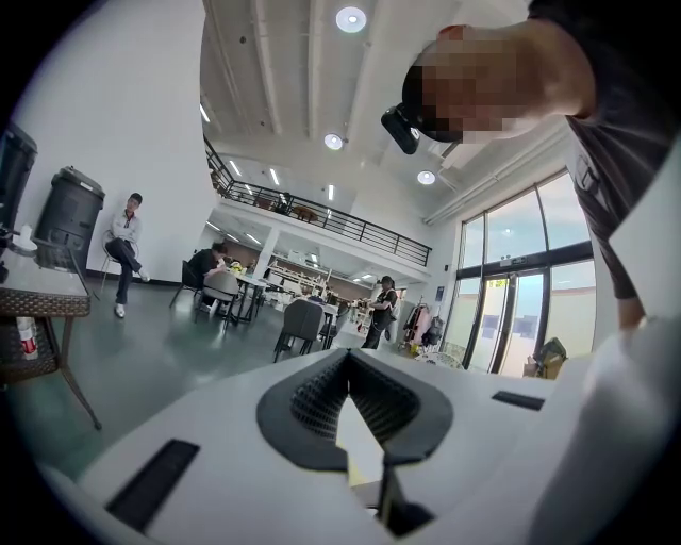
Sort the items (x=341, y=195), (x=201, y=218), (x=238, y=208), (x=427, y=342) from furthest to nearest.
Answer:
(x=341, y=195) > (x=238, y=208) > (x=427, y=342) > (x=201, y=218)

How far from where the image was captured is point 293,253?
4.650 meters

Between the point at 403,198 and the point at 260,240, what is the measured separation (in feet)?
22.114

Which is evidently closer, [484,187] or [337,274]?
[484,187]

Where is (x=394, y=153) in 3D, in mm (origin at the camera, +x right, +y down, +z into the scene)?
(1708, -3916, 4548)

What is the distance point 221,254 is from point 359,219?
4.234 metres

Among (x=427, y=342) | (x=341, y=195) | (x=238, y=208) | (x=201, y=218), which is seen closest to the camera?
(x=201, y=218)

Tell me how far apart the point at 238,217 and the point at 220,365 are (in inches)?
195.01

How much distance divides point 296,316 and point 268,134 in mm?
7307

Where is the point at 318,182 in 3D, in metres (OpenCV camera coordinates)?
(-1.033, -3.731, 6.253)

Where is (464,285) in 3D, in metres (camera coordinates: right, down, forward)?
(3.402, 0.427, 3.876)

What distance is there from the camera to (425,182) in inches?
164.52

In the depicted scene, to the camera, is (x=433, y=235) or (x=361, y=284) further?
(x=361, y=284)

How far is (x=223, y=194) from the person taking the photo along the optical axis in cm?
478.2

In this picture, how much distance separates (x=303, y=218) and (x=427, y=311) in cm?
506.5

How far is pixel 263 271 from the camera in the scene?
174.62 inches

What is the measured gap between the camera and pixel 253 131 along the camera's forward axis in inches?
188.97

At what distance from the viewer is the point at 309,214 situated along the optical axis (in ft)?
17.728

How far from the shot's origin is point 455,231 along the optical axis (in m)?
4.373

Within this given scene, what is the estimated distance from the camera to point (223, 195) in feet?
15.768

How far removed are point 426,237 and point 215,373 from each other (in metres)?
6.620

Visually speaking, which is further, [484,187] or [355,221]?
[355,221]

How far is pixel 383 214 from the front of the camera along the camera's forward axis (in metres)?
5.542
